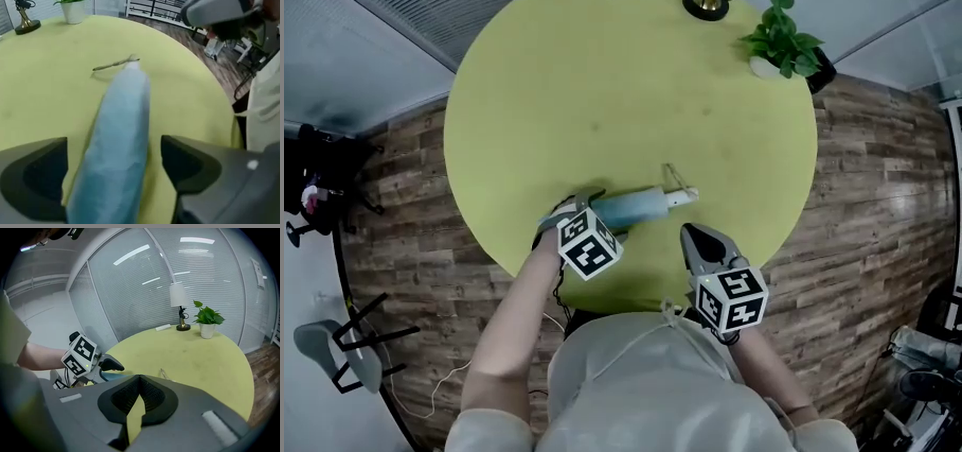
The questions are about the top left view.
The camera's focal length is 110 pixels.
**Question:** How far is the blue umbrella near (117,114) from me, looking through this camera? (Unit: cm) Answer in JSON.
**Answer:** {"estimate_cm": 10.7}

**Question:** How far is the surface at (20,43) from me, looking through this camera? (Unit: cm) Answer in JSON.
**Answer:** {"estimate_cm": 19.4}

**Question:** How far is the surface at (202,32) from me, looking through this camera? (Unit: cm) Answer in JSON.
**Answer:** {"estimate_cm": 274.1}

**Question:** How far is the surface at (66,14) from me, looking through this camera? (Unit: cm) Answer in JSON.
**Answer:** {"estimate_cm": 26.7}

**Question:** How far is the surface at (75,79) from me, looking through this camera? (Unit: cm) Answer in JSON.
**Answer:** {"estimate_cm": 18.8}

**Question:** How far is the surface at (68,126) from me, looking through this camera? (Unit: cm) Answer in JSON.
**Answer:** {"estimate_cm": 14.7}

